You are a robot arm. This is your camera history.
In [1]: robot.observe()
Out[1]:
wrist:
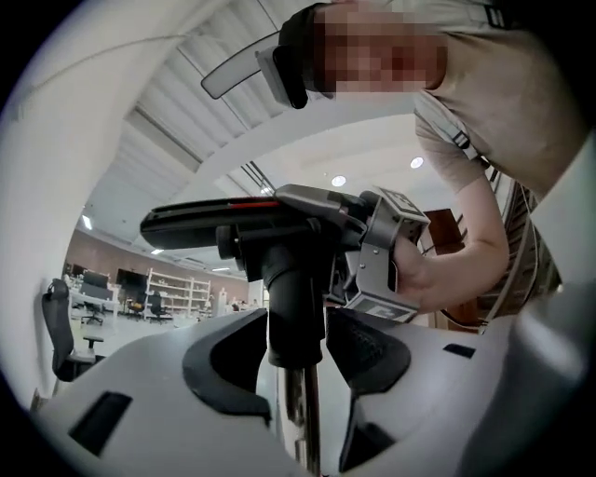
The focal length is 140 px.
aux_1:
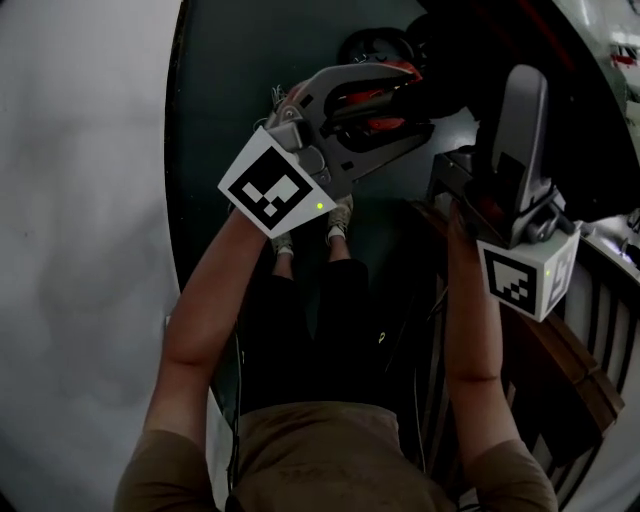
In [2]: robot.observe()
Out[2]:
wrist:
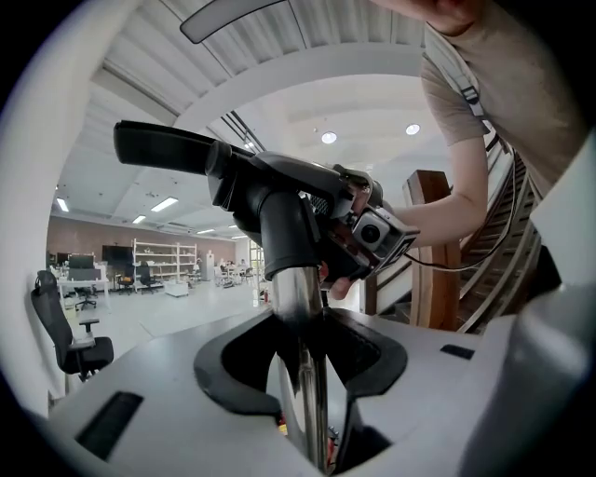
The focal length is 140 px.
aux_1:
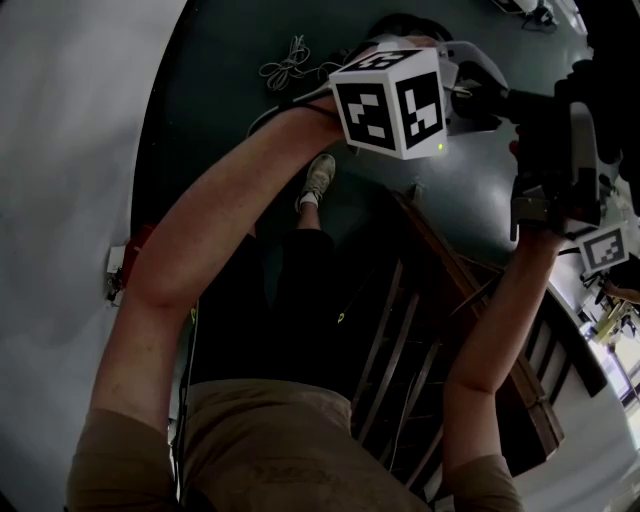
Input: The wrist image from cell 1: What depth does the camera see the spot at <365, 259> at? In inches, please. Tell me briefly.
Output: Somewhere near 4.7 in.
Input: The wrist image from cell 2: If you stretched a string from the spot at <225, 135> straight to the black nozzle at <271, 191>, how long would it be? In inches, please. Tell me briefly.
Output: It comes to 92.8 in.
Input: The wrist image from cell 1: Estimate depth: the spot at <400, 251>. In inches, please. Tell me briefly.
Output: It's roughly 4.7 in from the lens.
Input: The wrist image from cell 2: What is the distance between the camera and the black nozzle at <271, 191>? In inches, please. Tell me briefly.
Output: I'd say 4.0 in.
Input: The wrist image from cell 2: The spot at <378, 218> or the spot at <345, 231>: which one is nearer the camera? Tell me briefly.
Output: The spot at <378, 218> is closest.
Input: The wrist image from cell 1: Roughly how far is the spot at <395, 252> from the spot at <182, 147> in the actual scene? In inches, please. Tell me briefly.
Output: Around 88.4 in, point to point.
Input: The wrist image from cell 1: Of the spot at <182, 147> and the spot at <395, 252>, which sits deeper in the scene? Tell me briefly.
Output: The spot at <182, 147> is the more distant one.
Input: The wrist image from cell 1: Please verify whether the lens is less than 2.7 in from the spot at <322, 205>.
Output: No.
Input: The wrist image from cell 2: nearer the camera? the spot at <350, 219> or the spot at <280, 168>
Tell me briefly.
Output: Going with the spot at <280, 168>.
